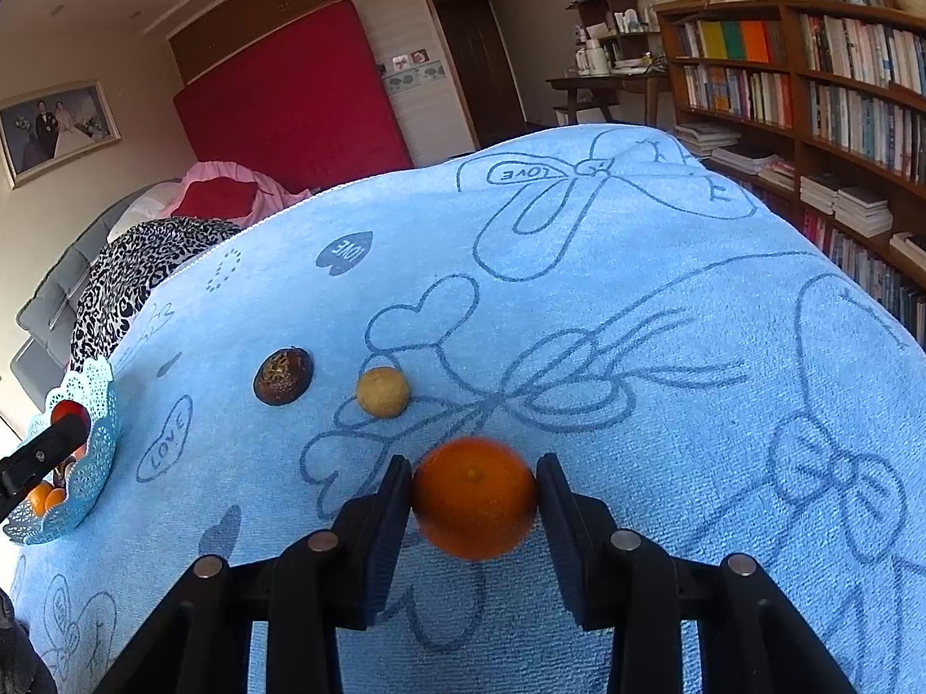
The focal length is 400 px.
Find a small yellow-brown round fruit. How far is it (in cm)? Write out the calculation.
Location: (382, 390)
Edge pixels: (383, 367), (383, 418)
Size in pixels = 418 - 367 = 51 px
True size ≈ 2.5 cm
Distance = focal length × true size / size in pixels = 400 × 2.5 / 51 = 19.6 cm
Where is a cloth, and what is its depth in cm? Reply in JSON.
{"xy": [274, 197], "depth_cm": 187.9}
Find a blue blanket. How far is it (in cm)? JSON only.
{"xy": [580, 293], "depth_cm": 21.9}
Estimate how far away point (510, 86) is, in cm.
451.0
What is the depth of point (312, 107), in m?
2.633
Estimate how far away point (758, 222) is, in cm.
22.9
